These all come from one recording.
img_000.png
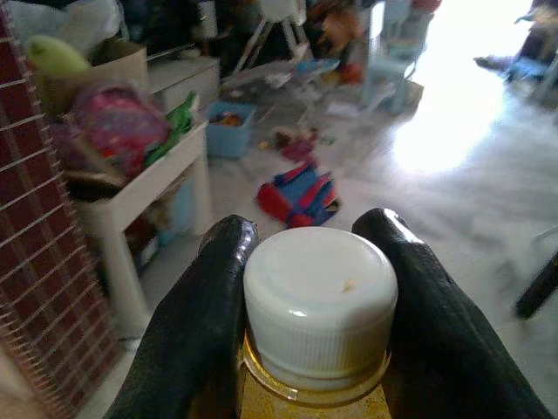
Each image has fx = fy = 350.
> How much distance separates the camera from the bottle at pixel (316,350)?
5.8 centimeters
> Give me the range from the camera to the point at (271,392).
6.9 centimeters
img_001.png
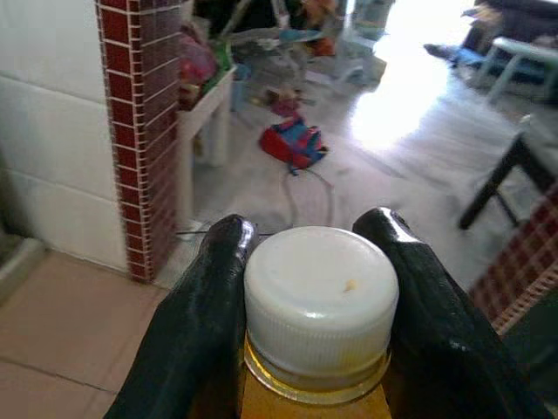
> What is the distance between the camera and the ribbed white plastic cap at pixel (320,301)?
5.8 centimeters
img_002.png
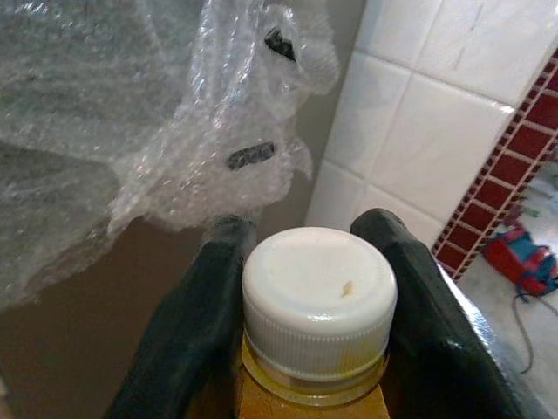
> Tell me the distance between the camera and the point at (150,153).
24.7 centimeters
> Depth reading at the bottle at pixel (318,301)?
5.9 centimeters
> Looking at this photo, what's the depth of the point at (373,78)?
63.4 centimeters
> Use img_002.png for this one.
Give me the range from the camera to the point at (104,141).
23.2 centimeters
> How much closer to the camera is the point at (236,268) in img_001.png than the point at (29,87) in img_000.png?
38.3 centimeters
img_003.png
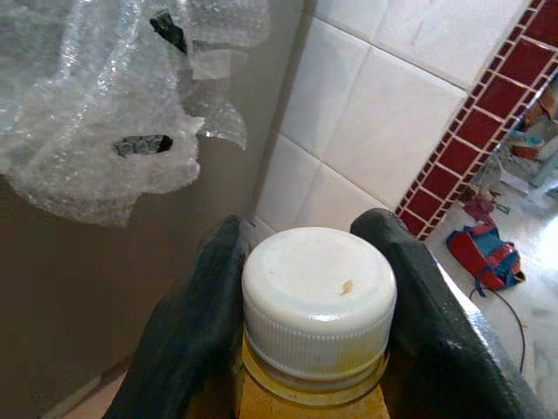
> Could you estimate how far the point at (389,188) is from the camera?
61.2 centimeters
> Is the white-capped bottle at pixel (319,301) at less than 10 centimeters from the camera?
yes
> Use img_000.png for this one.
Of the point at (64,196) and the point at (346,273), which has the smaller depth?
the point at (346,273)
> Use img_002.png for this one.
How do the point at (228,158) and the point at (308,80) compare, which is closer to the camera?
the point at (228,158)
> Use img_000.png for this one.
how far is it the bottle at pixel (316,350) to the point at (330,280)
1.2 centimeters
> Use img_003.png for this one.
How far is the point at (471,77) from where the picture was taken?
47.4 centimeters
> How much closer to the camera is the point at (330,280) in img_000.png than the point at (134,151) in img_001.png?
61.8 centimeters
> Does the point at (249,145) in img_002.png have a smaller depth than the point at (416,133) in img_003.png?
yes
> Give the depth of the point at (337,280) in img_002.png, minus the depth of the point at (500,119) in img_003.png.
-40.1 centimeters
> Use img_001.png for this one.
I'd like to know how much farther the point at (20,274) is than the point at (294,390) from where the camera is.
80.2 centimeters
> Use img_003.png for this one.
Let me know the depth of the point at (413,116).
54.4 centimeters
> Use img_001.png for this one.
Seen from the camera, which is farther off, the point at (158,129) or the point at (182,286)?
the point at (158,129)
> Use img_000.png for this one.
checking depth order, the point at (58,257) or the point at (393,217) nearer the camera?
the point at (393,217)
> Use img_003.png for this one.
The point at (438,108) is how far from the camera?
51.5 centimeters
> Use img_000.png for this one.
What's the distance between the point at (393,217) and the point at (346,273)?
3.5 centimeters
